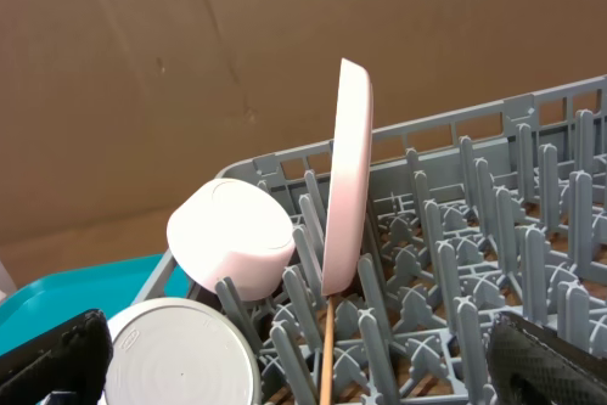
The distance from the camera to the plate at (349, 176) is 0.234m.
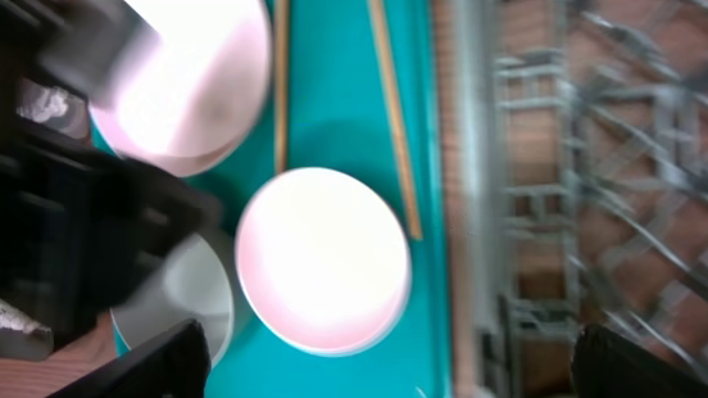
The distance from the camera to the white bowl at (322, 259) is 0.303m.
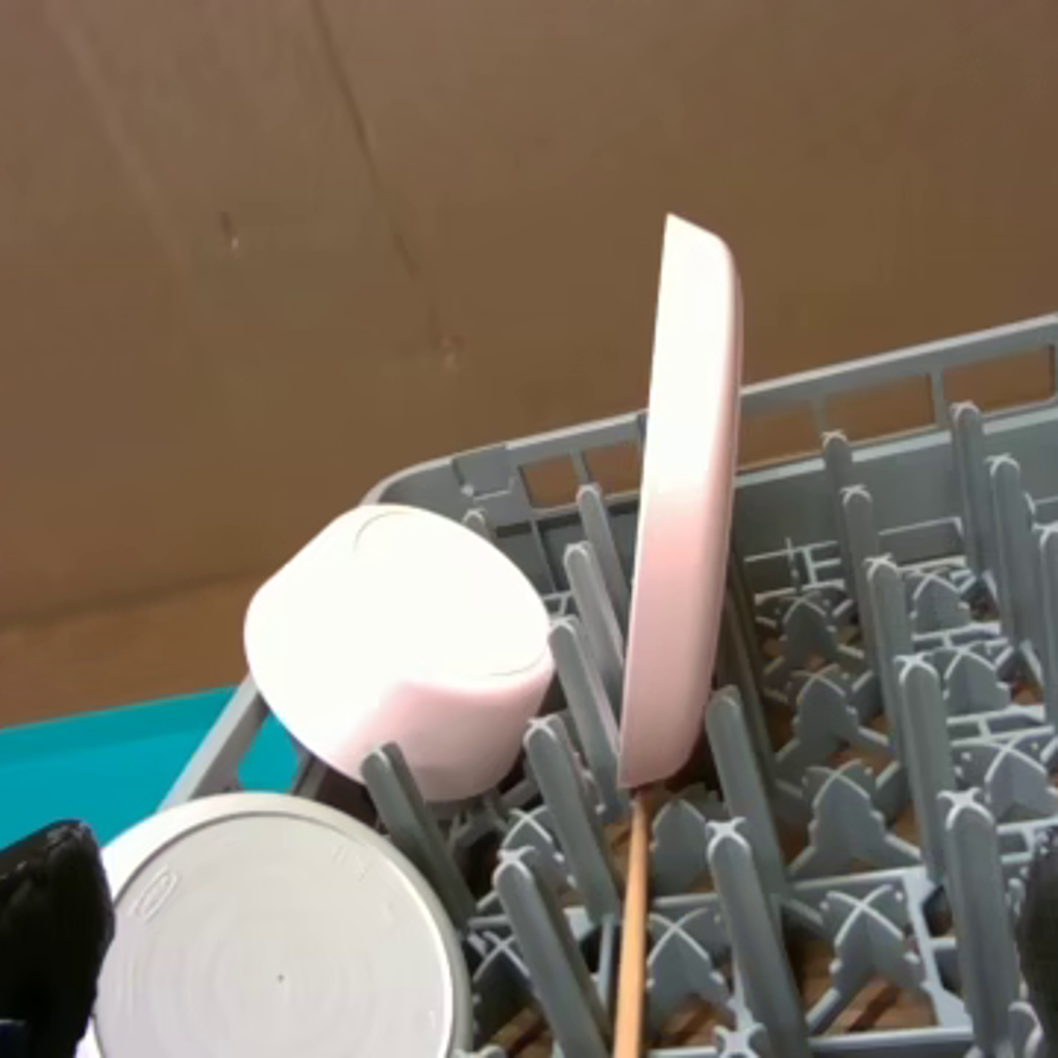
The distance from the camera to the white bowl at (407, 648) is 0.331m.
